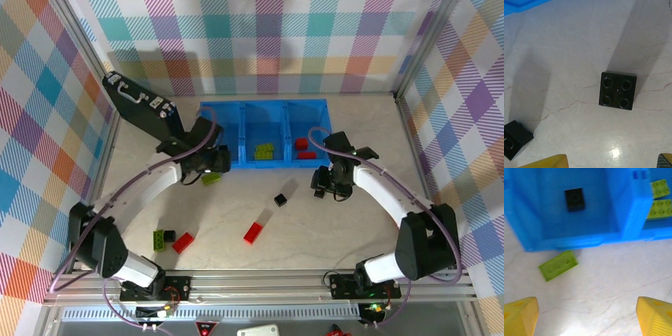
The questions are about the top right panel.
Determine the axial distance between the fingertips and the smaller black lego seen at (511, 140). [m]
Roughly 0.075 m.
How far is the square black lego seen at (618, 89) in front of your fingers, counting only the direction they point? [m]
About 0.068 m.
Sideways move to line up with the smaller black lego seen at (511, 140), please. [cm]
My estimate is 11.2 cm left.
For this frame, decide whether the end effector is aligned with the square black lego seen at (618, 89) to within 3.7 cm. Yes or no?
yes
